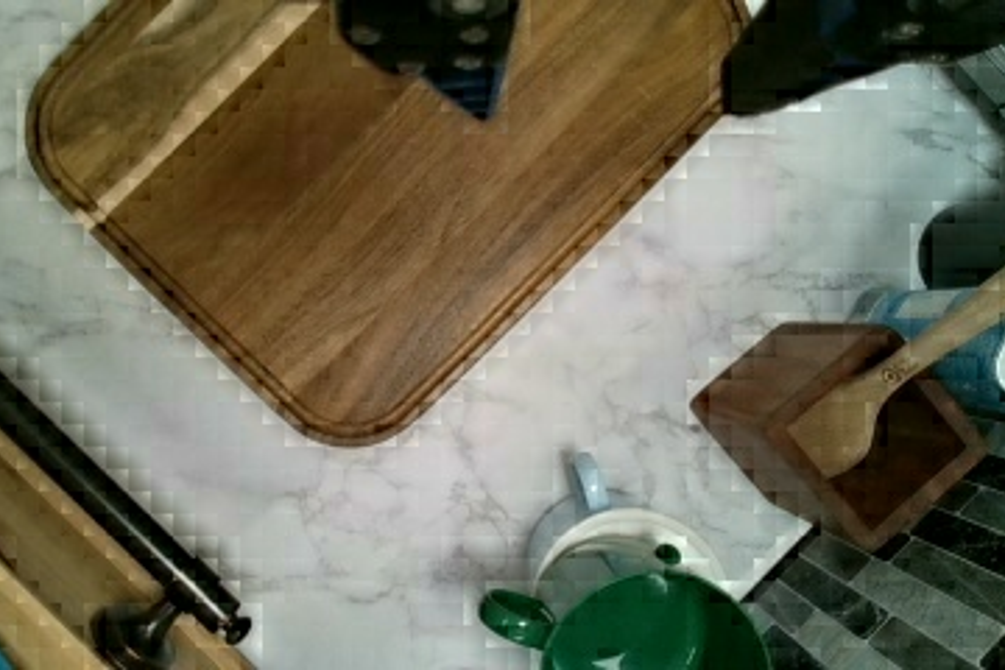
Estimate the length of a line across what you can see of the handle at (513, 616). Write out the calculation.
Actual span ≈ 3.6 cm
Opposite edges: (480, 605), (551, 629)
Span in the image = √((551 - 480)² + (629 - 605)²) = 75 px
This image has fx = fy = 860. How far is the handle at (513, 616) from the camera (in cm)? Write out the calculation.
Depth = focal length · actual span / span in the image = 860 · 3.6 / 75 = 41.3 cm
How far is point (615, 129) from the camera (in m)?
0.538
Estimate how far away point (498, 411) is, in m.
0.551
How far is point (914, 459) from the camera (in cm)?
46.4
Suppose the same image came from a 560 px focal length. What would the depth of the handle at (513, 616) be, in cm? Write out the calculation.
Depth = focal length · actual span / span in the image = 560 · 3.6 / 75 = 26.9 cm
